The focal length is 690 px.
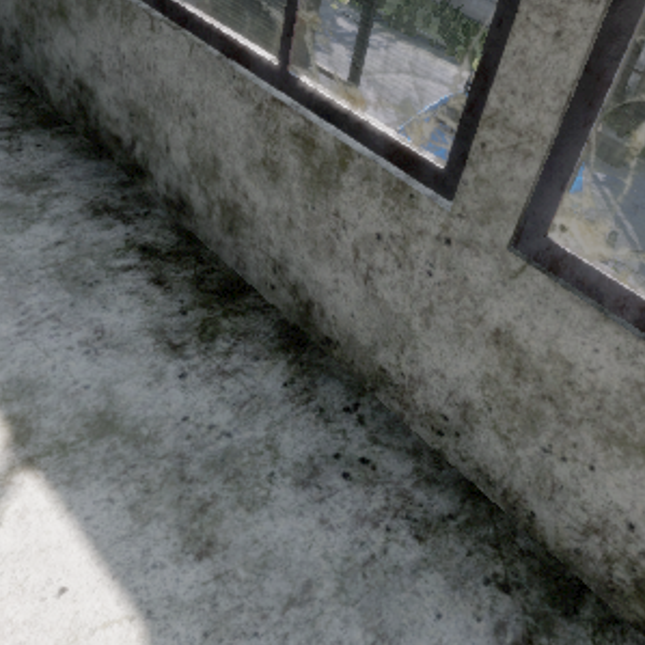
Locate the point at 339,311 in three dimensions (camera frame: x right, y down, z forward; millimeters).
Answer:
(68, -50, 2418)

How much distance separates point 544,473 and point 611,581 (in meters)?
0.33

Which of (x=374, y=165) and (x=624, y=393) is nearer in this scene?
(x=624, y=393)

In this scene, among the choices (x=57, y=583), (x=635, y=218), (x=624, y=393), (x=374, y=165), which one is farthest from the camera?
(x=635, y=218)

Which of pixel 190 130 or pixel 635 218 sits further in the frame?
pixel 635 218

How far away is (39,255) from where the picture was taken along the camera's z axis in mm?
2687

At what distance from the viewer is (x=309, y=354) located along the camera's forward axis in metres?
2.54

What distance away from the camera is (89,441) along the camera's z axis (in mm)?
2121

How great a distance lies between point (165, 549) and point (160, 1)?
1.95 meters

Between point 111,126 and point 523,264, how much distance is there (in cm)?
217

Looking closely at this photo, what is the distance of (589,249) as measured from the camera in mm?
6857

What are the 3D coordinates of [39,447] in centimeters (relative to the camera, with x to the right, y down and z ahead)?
(-79, 34, 208)

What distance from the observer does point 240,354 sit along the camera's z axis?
248cm

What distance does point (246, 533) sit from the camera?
78.2 inches

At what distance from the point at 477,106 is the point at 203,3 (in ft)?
25.3

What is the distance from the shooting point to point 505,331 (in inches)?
75.0

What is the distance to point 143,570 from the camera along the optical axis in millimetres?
1869

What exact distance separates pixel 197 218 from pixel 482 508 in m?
1.60

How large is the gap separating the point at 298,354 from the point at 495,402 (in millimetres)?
779

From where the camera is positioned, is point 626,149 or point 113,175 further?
point 626,149

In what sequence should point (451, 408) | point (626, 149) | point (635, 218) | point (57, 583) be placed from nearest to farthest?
point (57, 583), point (451, 408), point (635, 218), point (626, 149)

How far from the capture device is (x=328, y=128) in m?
2.15

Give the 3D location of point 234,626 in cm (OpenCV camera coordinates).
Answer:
(-20, 72, 180)
